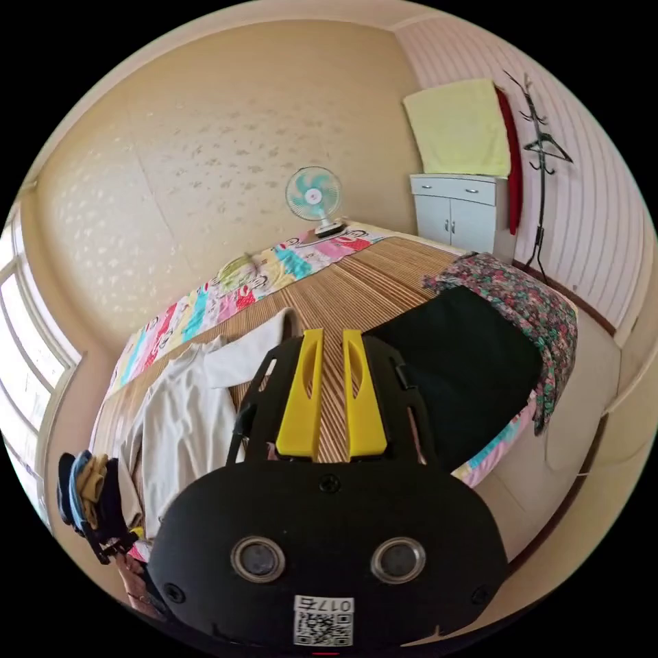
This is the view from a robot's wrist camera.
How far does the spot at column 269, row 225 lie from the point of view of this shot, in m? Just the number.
1.368
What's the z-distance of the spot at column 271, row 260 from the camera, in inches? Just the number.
49.5
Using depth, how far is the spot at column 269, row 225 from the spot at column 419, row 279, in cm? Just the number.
131.1
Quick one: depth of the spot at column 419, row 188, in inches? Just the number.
56.8
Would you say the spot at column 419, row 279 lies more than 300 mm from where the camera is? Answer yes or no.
Yes
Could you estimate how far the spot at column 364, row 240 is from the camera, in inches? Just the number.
38.3
